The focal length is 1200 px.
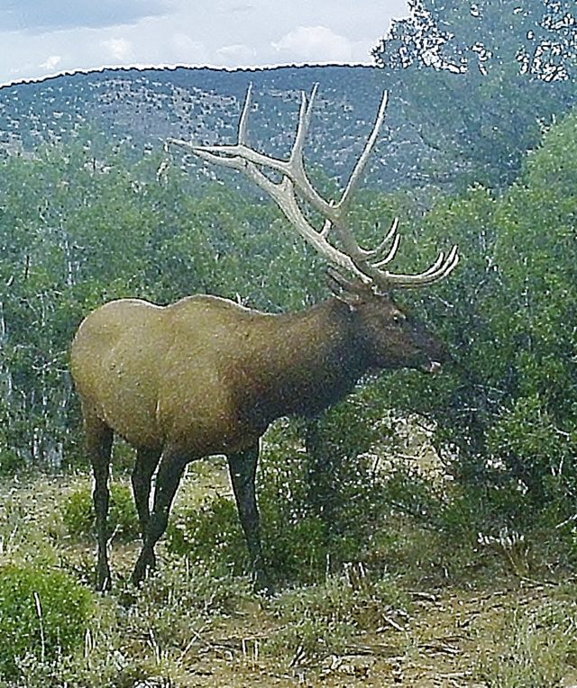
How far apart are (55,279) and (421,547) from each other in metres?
6.91

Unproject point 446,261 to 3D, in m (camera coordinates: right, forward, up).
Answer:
(0.95, 7.14, 0.49)

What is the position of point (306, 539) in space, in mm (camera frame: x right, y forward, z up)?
(126, 8172, -1340)

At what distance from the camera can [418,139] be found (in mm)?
21938

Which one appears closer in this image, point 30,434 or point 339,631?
point 339,631

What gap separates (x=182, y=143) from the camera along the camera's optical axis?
7234 mm

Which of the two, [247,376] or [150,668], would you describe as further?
[247,376]

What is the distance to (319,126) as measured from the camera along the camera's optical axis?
30.3m

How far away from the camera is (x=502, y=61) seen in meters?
18.0

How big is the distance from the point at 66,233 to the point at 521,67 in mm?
7337

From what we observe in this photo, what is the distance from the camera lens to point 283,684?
627cm

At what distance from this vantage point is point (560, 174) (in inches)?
313

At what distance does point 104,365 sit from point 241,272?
494cm

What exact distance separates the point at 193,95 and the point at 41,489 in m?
31.4

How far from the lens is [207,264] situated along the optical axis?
44.1ft

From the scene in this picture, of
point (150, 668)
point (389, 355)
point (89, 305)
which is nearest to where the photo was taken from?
point (150, 668)

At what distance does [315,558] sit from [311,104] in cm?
301

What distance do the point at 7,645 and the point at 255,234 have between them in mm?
10839

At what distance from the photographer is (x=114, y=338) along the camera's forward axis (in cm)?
795

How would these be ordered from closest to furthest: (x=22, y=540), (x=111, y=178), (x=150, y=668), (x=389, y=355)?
(x=150, y=668)
(x=389, y=355)
(x=22, y=540)
(x=111, y=178)

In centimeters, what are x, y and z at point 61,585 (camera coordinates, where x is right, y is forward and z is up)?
(-119, 629, -127)

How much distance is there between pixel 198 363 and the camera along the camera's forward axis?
7.34m

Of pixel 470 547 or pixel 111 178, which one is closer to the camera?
pixel 470 547
